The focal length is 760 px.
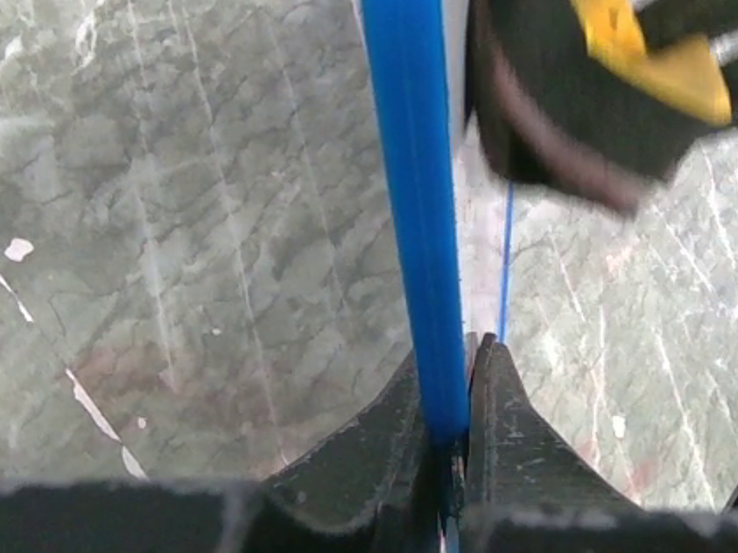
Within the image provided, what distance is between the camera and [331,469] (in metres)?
0.086

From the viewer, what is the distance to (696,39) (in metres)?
0.097

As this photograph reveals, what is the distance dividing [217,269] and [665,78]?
196 millimetres

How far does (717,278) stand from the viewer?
404 mm

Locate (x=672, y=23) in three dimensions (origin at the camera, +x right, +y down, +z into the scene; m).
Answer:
(0.041, -0.035, 0.098)

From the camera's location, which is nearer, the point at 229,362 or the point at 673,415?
the point at 229,362

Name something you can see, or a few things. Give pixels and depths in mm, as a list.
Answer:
- small white rectangular whiteboard (408,107): 62 mm

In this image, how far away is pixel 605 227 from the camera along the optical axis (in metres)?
0.370

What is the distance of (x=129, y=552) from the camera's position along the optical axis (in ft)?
0.114

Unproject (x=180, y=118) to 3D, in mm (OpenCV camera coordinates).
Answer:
(-63, -55, 274)

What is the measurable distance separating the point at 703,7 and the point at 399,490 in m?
0.074

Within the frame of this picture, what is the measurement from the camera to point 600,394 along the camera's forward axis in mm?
333

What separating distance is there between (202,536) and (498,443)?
0.062 metres

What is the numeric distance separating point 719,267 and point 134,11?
321 mm

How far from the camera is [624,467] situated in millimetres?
326

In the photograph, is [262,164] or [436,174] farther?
[262,164]

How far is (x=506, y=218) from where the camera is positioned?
337 mm

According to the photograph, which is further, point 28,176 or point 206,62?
point 206,62
